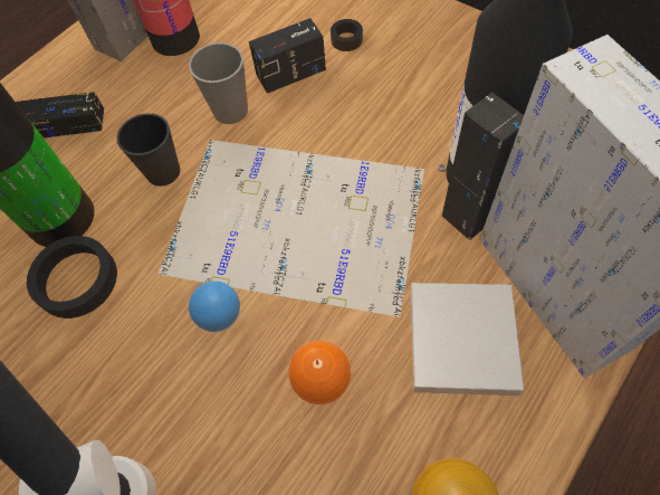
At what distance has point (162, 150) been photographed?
69.5 cm

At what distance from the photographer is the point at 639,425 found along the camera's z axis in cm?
147.5

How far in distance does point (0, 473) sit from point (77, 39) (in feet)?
2.122

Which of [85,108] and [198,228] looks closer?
[198,228]

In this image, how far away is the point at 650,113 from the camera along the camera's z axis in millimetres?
415

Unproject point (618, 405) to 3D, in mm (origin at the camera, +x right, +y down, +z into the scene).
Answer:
(752, 411, 1501)

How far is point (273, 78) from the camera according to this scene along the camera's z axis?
0.806 meters

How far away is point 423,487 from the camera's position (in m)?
0.511

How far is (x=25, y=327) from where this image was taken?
0.672m

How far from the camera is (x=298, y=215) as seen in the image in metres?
0.725

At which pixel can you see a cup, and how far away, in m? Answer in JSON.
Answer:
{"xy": [225, 91], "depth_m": 0.735}

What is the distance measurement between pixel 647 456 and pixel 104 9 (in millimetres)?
1542

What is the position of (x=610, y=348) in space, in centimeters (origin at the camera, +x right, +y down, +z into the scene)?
(26.2, 9.4, 53.6)

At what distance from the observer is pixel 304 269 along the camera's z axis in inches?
27.08

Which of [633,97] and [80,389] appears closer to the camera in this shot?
[633,97]

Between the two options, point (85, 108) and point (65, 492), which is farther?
point (85, 108)

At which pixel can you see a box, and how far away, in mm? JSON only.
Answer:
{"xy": [288, 55], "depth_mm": 784}

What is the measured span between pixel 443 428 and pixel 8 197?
529 millimetres

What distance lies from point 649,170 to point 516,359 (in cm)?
26.8
